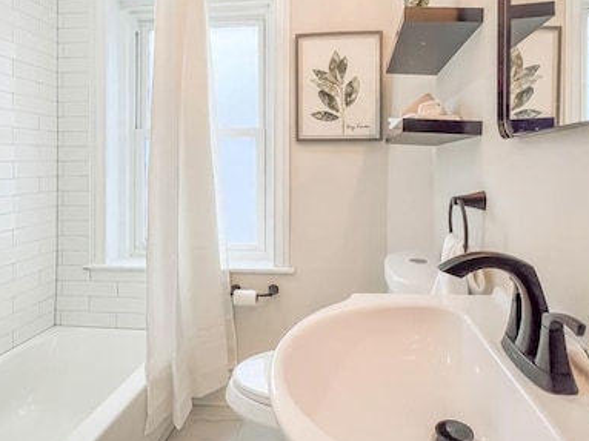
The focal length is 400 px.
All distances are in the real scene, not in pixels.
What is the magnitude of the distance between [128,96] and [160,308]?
1.19m

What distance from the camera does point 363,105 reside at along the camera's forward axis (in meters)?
1.83

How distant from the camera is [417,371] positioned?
0.82 m

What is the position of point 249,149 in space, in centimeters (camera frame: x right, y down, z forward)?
(-24, -39, 209)

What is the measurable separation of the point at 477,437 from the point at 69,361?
193 centimetres

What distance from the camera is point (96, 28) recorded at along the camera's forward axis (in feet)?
6.19

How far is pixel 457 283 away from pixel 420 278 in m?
0.27

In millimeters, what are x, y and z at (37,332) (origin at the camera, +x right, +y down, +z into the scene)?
(-1270, 535, 2027)

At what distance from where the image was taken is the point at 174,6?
148 centimetres

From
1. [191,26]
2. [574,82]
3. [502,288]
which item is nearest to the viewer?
[574,82]

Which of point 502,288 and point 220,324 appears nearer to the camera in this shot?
point 502,288

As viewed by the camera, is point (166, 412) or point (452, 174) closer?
point (452, 174)

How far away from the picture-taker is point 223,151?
2.09 metres

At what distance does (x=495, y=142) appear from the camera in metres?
1.04

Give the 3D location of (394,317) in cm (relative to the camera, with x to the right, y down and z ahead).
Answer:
(20, 19, 87)

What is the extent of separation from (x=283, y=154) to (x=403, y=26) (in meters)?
0.87

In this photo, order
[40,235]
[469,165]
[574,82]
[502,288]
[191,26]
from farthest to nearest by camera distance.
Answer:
[40,235]
[191,26]
[469,165]
[502,288]
[574,82]

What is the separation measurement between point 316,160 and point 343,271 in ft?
1.77

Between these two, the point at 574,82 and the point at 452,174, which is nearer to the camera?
the point at 574,82

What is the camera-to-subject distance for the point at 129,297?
2077 millimetres

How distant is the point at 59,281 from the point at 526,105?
7.19 feet

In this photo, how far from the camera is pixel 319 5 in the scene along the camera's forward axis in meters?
1.79

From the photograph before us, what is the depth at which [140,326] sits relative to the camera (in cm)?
209
